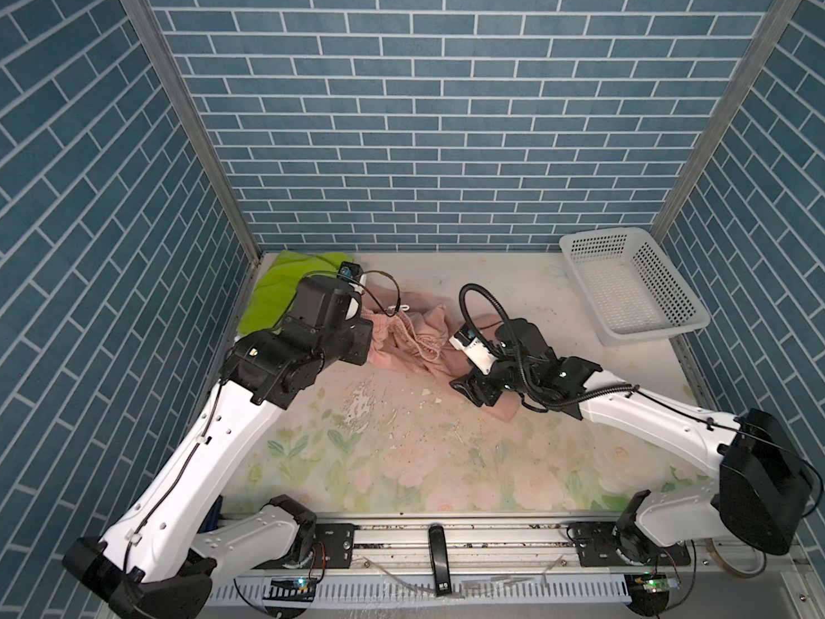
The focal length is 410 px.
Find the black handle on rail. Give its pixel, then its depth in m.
(437, 542), 0.718 m
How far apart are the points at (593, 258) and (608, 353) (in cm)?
30.8
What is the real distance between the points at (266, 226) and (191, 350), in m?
0.42
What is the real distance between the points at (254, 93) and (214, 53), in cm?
9.8
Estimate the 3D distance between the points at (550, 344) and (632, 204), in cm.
46.9
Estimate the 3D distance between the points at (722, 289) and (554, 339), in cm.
39.5
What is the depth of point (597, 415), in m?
0.57
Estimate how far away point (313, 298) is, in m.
0.49
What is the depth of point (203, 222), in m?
1.03
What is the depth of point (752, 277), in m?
0.86
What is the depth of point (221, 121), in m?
0.97
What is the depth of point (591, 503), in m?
0.80
